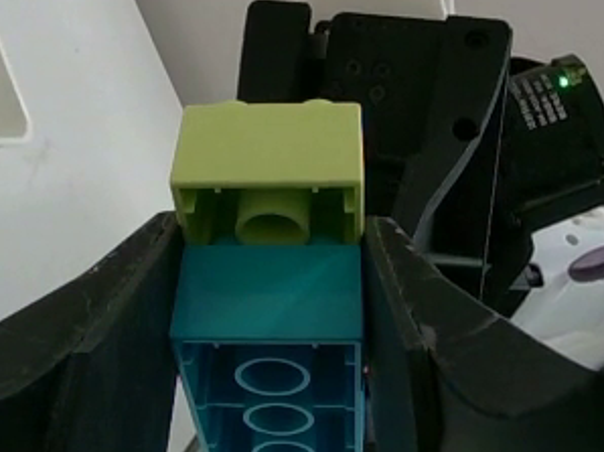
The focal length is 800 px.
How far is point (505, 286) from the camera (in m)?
0.371
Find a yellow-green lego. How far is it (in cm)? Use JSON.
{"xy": [264, 173], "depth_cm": 12.7}
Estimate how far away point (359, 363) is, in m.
0.132
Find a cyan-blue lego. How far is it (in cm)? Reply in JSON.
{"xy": [268, 329], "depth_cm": 12.6}
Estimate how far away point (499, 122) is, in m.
0.256
